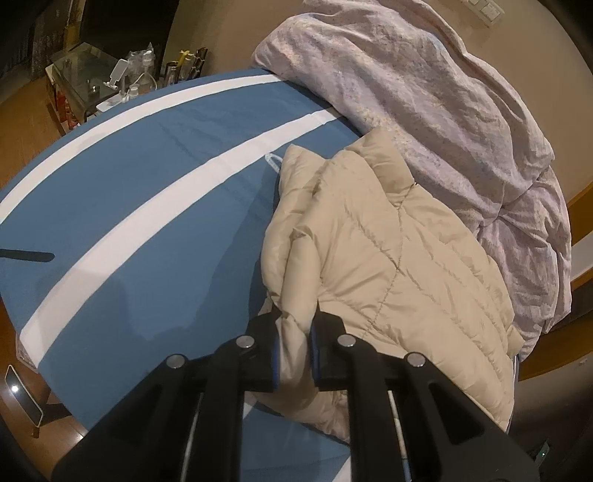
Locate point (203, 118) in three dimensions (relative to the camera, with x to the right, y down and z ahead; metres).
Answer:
(-0.106, -0.143, 0.219)

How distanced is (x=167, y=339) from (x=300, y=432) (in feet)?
0.376

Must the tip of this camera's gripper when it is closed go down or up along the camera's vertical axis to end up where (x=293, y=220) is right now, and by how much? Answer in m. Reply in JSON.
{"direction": "up", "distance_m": 0.049}

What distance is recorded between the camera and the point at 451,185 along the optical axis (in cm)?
35.1

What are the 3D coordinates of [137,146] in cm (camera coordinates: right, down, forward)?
(-15.0, -9.1, 16.5)

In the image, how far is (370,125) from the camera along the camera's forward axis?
1.142 feet

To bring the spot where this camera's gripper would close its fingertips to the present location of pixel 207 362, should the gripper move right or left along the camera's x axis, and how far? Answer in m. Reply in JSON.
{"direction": "left", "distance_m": 0.030}

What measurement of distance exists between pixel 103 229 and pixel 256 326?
140 millimetres

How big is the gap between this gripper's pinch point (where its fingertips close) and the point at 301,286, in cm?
3.0

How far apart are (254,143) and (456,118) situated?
368 mm

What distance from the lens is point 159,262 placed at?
0.456ft

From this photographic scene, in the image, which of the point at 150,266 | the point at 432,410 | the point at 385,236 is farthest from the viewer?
the point at 385,236

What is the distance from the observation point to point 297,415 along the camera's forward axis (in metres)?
0.102

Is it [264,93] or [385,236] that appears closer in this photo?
[385,236]

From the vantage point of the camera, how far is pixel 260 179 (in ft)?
0.702

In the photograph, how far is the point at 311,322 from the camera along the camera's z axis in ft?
0.305

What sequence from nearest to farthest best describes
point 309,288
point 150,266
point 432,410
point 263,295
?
point 432,410 < point 309,288 < point 150,266 < point 263,295

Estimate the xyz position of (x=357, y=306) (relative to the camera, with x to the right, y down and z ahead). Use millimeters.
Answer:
(44, 45, 152)

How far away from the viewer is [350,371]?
62mm

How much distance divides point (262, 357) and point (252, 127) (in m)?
0.254

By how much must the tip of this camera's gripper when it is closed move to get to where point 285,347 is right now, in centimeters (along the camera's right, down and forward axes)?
(-0.4, 0.8, -4.4)

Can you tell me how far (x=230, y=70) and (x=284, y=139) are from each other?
0.562 meters

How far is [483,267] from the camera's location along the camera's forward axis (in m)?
0.200

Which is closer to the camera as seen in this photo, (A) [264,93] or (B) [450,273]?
(B) [450,273]

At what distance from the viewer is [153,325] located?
0.392 feet

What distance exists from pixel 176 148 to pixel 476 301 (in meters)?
0.344
